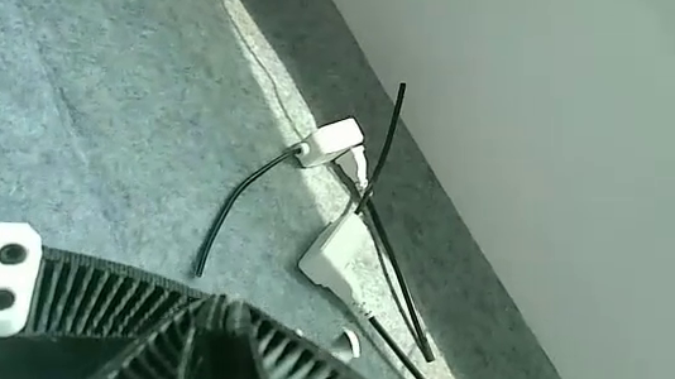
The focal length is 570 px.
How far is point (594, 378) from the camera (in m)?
0.520
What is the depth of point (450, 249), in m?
0.515
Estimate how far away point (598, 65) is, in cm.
44.3
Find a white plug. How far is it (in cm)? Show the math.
Location: (334, 139)
Edges: (321, 127), (335, 157)
Apparent size = √((335 − 321)² + (157 − 127)²) = 33 px
Physical size ≈ 2.6 cm
Depth = focal length × physical size / apparent size = 570 × 2.6 / 33 = 44.9 cm
